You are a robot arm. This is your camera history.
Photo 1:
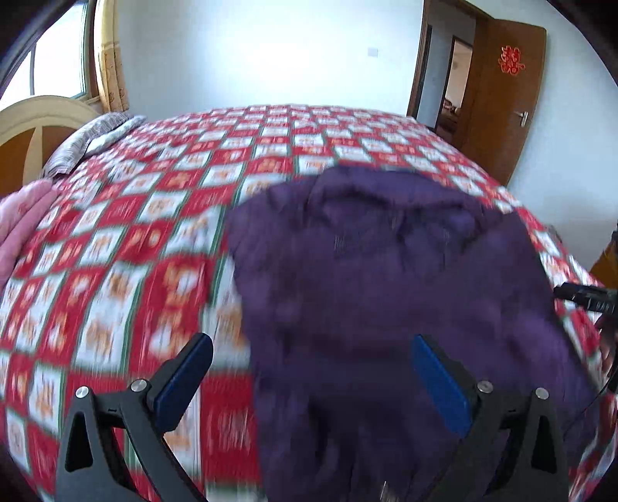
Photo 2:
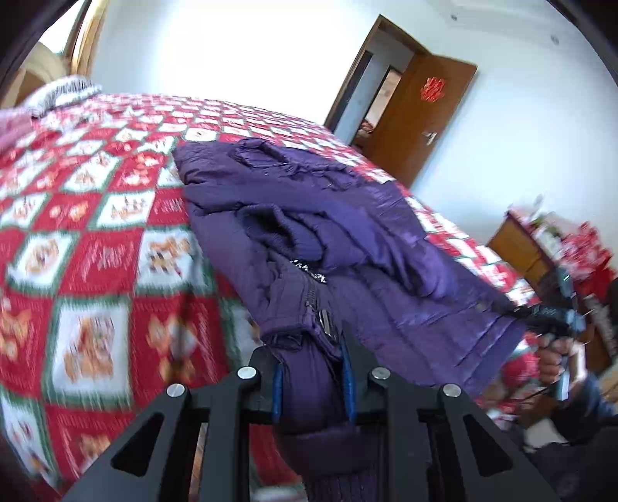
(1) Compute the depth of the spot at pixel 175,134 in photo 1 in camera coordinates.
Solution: 64.5 centimetres
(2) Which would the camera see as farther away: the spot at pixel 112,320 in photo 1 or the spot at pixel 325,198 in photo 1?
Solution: The spot at pixel 325,198 in photo 1
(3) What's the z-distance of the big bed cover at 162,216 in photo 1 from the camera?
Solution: 33.0 centimetres
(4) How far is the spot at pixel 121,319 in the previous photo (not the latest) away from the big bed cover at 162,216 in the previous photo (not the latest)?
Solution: 19.5 centimetres
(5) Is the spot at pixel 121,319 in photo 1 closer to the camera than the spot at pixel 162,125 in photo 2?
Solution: Yep
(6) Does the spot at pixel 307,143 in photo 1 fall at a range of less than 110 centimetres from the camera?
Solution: Yep
